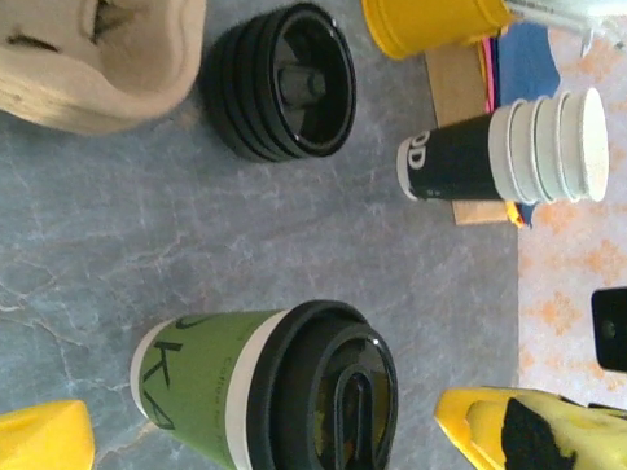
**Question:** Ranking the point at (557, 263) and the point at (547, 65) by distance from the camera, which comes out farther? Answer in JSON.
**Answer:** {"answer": "point at (557, 263)"}

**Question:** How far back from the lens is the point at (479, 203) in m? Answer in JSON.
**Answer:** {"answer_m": 0.548}

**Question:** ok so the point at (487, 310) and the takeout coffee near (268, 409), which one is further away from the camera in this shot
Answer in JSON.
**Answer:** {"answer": "point at (487, 310)"}

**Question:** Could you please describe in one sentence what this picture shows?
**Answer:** A green paper cup with a black lid, a stack of black lids, a stack of paper cups, a brown molded cardboard piece and a yellow container are on a gray surface, with yellow gripper fingers at the lower edges.

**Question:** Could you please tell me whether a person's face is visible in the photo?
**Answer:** No, there isn't one.

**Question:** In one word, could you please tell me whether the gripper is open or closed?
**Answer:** Open

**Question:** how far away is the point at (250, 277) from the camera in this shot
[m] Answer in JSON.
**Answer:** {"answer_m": 0.340}

